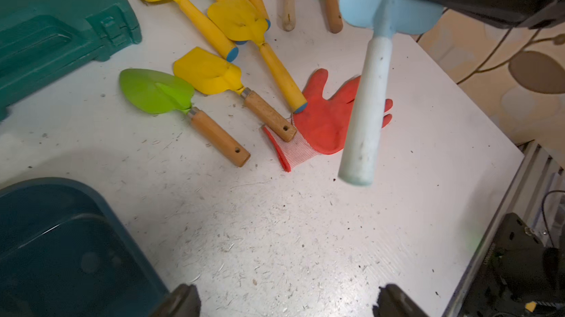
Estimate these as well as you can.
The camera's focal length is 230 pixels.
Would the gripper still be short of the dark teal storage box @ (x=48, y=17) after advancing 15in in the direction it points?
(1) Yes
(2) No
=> 2
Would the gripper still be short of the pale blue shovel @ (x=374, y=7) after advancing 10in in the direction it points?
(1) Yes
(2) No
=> 2
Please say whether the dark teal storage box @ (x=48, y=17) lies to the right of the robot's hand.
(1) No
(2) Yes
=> 1
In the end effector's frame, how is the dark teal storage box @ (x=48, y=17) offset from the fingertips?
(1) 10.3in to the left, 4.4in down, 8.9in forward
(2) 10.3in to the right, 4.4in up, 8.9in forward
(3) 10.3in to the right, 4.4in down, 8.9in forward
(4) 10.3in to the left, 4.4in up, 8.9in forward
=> 4
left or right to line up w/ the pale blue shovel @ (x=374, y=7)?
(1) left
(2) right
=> 2
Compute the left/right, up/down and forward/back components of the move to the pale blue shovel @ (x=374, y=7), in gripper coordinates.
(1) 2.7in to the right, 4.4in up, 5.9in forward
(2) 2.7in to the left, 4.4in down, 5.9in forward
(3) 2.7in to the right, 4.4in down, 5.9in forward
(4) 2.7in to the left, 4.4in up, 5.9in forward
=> 1
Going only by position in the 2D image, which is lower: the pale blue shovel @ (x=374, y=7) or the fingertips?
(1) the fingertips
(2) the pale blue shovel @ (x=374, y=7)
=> 1
